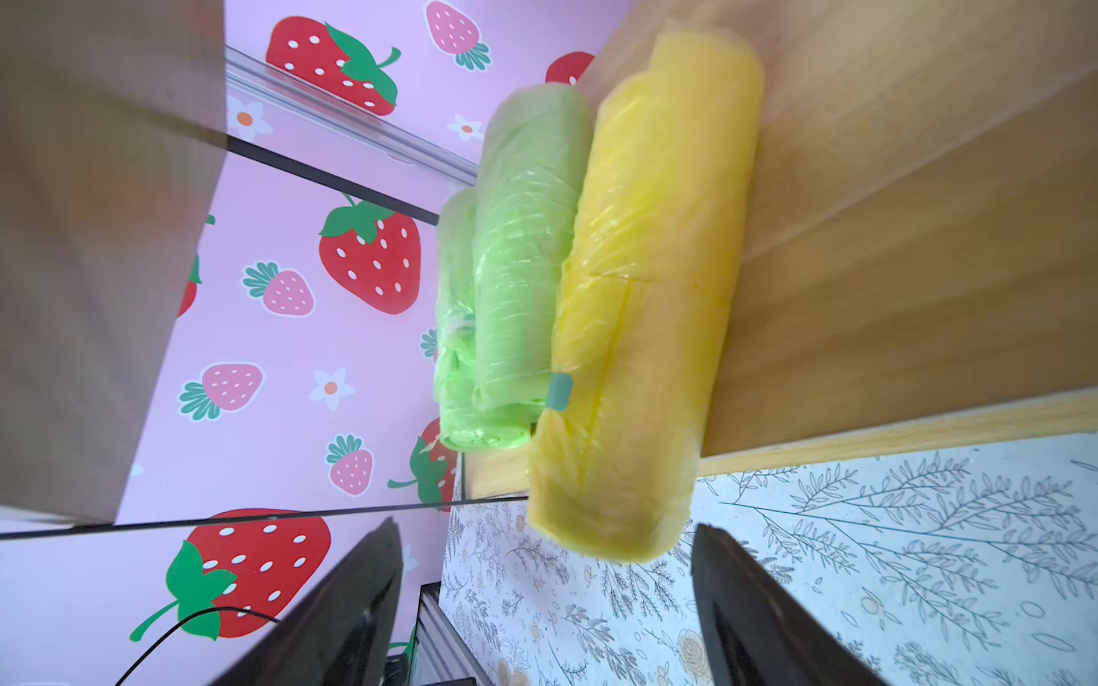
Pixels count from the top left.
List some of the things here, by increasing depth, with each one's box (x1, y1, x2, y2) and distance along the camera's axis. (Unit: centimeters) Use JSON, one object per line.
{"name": "yellow plastic bag roll", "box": [528, 30, 763, 562], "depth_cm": 10.7}
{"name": "green plastic bag roll", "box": [474, 84, 593, 421], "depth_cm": 15.9}
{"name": "green plastic bag roll", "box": [435, 189, 530, 451], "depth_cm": 18.3}

